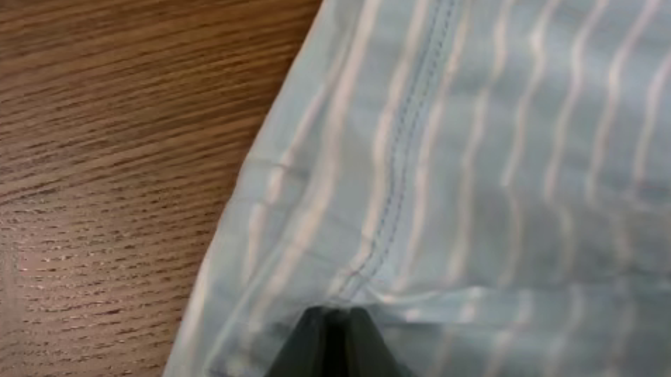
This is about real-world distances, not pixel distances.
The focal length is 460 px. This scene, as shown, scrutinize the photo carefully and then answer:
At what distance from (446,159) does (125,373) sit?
8.6cm

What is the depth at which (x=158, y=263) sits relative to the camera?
4.15 inches

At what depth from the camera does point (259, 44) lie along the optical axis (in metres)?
0.113

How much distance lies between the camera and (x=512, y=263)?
0.102m

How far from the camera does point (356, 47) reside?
0.109 m

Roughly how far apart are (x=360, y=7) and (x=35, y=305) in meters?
0.102

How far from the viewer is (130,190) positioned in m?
0.108

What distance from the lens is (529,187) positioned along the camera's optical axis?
10.4cm

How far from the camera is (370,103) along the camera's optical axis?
10.7 cm

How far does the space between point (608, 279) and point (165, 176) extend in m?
0.104

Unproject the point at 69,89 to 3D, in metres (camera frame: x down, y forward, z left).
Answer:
(-0.024, 0.111, 0.065)

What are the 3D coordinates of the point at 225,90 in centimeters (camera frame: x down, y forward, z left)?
(-2.4, 11.1, 2.7)

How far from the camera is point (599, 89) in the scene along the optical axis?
108mm

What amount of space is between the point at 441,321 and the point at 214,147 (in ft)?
0.215

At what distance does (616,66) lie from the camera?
4.31 inches

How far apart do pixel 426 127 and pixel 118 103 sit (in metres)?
0.075

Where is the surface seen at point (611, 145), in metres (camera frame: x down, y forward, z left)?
(-0.010, 0.107, -0.066)

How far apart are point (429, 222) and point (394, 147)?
0.019 m
